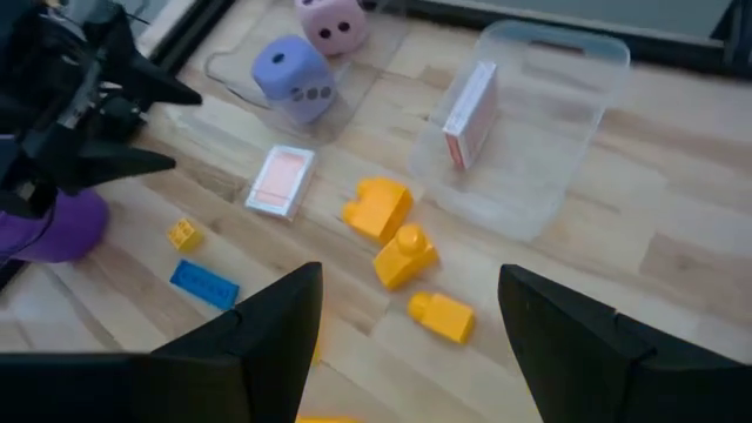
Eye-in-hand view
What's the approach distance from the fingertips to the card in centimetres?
36.8 centimetres

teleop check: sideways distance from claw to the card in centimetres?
Left by 13.2 centimetres

